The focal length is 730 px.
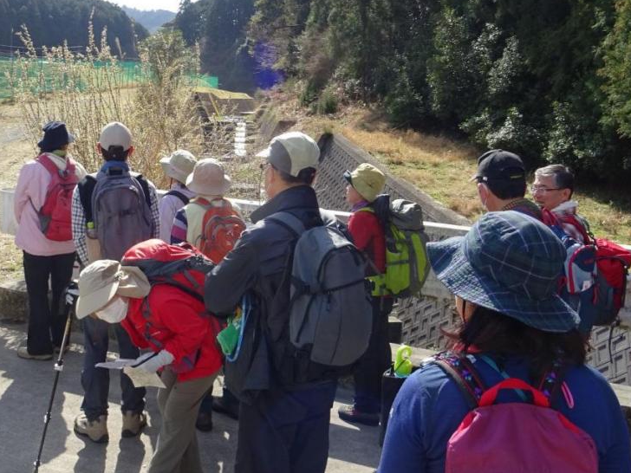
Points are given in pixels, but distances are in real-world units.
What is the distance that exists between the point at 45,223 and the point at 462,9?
18123mm

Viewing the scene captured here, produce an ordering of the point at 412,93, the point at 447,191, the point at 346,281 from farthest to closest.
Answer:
the point at 412,93 > the point at 447,191 > the point at 346,281

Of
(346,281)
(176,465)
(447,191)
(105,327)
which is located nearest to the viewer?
(346,281)

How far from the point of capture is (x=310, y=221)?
2.97 meters

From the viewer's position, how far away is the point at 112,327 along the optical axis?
5.42 m

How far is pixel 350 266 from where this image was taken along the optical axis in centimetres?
280

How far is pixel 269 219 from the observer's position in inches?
114

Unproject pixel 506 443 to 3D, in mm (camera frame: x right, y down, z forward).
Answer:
(388, 422, 1515)

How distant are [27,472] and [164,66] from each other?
6192 millimetres

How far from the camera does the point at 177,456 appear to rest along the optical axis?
11.6ft

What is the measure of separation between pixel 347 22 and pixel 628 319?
24.0m

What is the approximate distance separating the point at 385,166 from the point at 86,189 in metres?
12.2

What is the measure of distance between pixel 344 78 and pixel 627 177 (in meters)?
15.3

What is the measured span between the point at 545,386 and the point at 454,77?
62.7 feet

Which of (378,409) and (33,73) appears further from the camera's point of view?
(33,73)

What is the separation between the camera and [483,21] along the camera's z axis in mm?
20057

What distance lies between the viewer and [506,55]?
17.8 metres

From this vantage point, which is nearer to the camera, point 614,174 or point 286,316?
point 286,316

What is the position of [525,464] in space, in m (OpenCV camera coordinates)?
(0.42, 0.46, 1.51)

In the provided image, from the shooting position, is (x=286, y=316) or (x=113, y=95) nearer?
(x=286, y=316)

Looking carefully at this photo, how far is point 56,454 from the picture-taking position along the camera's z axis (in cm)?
411

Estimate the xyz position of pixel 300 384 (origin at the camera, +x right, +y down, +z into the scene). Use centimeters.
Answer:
(-6, 58, 288)

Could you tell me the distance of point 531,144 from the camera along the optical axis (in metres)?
16.3
